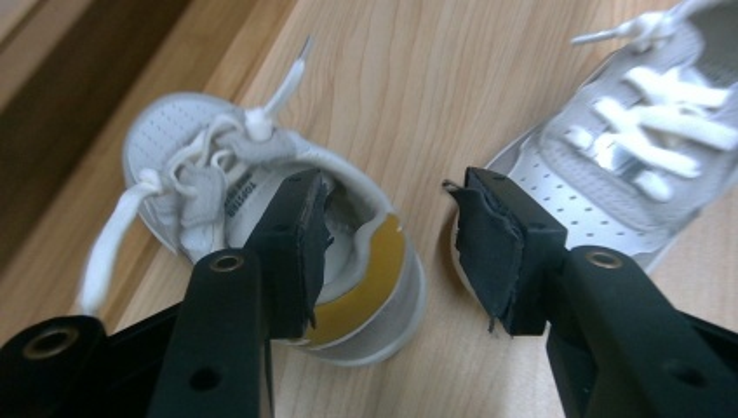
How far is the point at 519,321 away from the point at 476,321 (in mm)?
80

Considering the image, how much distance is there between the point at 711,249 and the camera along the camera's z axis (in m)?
0.156

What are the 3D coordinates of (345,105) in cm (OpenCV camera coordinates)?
(-1.3, -5.8, 21.2)

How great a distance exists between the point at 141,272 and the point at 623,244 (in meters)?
0.212

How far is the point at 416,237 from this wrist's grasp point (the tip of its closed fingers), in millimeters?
74

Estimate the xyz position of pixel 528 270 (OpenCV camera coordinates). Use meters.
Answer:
(0.034, 0.013, 0.081)

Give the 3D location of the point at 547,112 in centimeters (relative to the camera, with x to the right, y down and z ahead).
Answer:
(9.0, -4.9, 19.1)

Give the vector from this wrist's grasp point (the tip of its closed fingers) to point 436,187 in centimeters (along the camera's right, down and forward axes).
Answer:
(2.8, -0.6, 7.7)

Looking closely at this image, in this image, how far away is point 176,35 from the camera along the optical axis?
0.254 m

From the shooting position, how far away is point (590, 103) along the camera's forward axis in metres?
0.132

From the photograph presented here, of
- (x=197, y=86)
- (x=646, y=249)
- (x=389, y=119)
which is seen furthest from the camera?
(x=197, y=86)

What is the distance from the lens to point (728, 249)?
0.509 feet

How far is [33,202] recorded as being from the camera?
21.9 cm

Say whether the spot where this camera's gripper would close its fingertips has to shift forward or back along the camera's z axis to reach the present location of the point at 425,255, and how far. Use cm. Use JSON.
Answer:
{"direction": "forward", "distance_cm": 6.6}

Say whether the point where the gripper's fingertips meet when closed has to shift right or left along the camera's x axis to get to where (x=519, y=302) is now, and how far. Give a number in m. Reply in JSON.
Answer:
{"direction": "right", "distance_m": 0.029}

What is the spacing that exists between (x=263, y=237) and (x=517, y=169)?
0.345 ft

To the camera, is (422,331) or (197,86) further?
(197,86)

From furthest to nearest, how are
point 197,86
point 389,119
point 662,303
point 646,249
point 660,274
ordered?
point 197,86 > point 389,119 > point 660,274 > point 646,249 > point 662,303

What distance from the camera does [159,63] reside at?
246 millimetres

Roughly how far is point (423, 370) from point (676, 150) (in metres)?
0.120

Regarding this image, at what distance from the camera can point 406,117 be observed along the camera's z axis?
202 mm

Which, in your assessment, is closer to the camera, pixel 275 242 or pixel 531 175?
pixel 275 242

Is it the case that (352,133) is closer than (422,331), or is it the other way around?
(422,331)

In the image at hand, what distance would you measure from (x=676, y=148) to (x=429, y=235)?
0.314ft

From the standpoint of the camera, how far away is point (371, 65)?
0.720 ft

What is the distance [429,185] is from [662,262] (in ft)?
0.340

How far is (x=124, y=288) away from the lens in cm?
18.9
